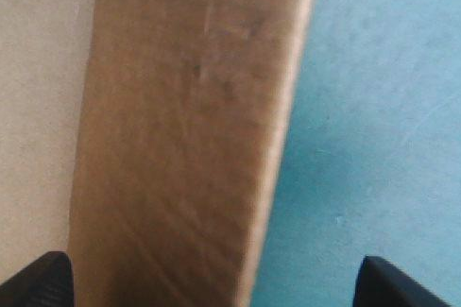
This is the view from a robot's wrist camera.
Question: How far apart are the fingertips and the teal-green cover seen at (399, 101) (cm)? No need to be exact. Leave out the unit.
Answer: 10

